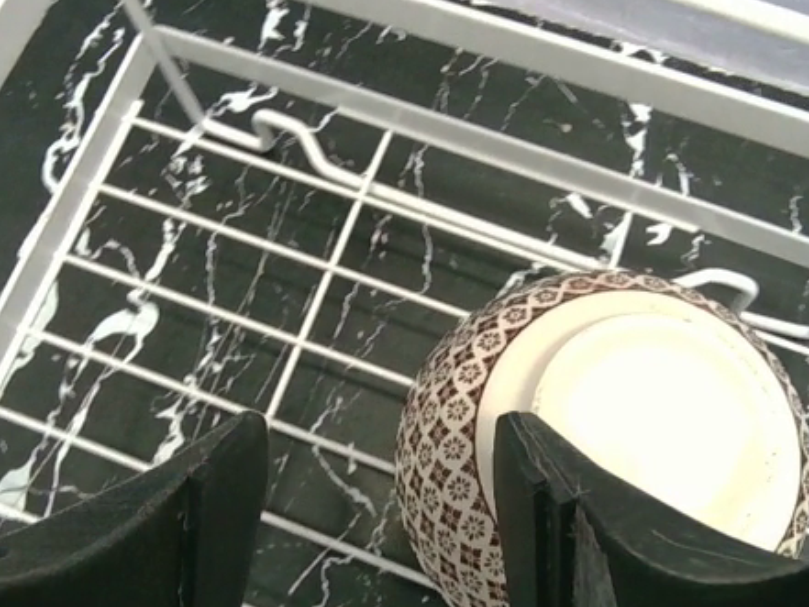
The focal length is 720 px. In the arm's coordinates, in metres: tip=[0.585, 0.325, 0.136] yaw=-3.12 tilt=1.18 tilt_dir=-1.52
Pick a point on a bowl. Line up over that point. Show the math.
Bowl: at (620, 431)
Where the gripper would land: (390, 446)
Error right in the picture ≈ 0.049 m
Error up in the picture ≈ -0.003 m
Picture right, in the arm's axes = (cos(yaw), sin(yaw)) = (cos(-3.12), sin(-3.12)) = (-1.000, -0.022)
Picture up, in the arm's axes = (-sin(yaw), cos(yaw)) = (0.022, -1.000)
Move = error right × picture right + error up × picture up = 0.049 × (-1.000, -0.022) + (-0.003) × (0.022, -1.000) = (-0.049, 0.002) m
Goal = tip + move = (0.585, 0.325) + (-0.049, 0.002) = (0.536, 0.327) m
Distance to move = √((-0.049)² + 0.002²) = 0.049 m
Lined up before the move (within 0.02 m)? 0.049 ≥ 0.02, so no
